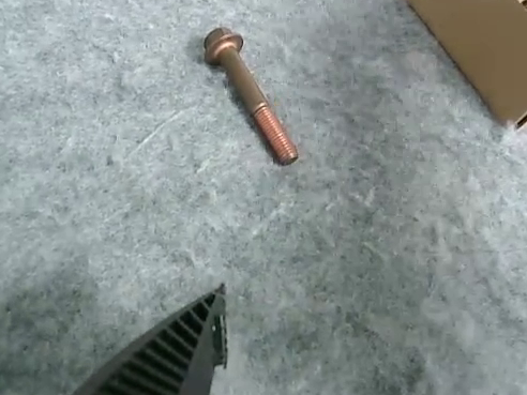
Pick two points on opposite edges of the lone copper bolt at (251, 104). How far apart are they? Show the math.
Real span ≈ 7.6 cm
Edges: (214, 29), (280, 163)
Span in the image = √((280 - 214)² + (163 - 29)²) = 149 px
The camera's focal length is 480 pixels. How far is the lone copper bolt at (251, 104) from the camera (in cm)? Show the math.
Distance from the camera = focal length × real span / span in the image = 480 × 7.6 / 149 = 24.5 cm
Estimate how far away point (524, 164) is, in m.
0.27
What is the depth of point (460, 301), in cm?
21.2
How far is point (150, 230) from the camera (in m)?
0.19
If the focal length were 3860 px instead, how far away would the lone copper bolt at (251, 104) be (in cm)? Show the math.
Distance from the camera = focal length × real span / span in the image = 3860 × 7.6 / 149 = 196.9 cm
